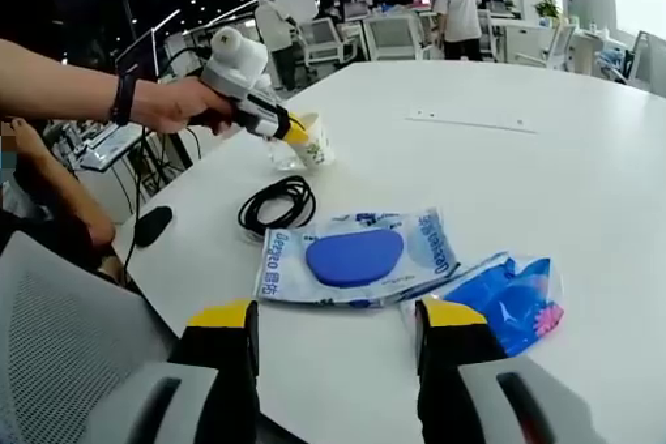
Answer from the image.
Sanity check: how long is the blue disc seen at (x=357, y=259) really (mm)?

Estimated 100 millimeters.

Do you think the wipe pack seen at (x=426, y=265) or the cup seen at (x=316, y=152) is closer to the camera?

The wipe pack sits closer.

